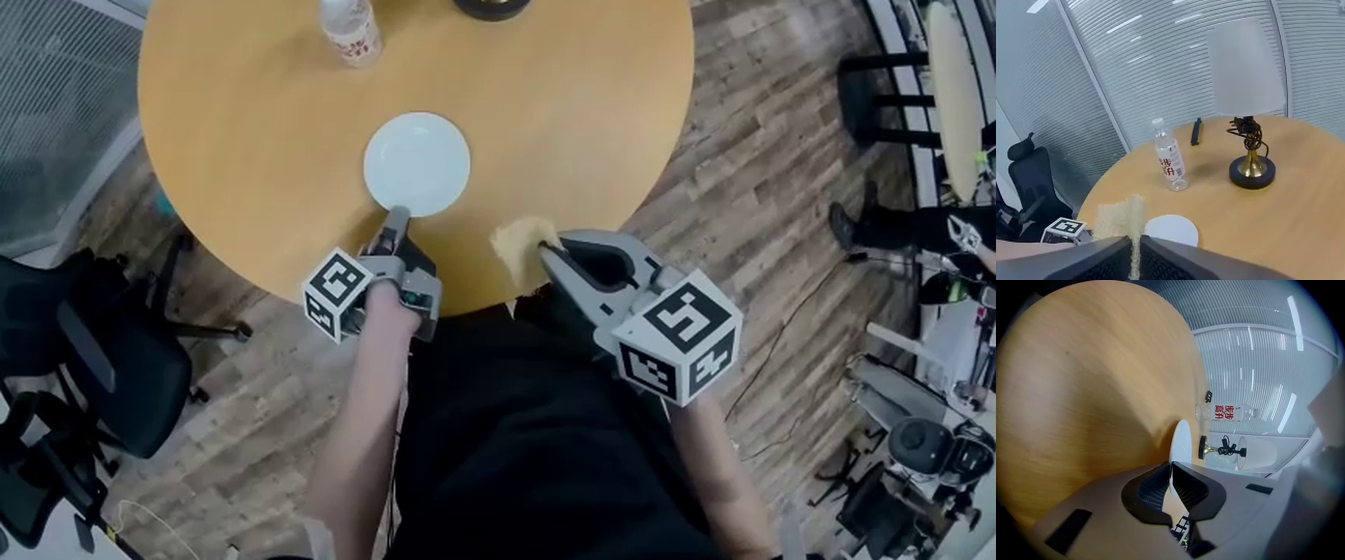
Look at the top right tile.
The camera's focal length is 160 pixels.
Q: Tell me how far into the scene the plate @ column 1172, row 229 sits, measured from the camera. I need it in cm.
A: ~34.6 cm
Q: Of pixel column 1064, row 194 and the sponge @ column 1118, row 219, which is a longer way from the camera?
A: Pixel column 1064, row 194
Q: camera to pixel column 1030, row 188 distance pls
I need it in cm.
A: ~92.7 cm
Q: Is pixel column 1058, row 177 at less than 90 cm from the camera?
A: No
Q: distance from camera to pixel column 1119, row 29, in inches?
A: ~29.9 in
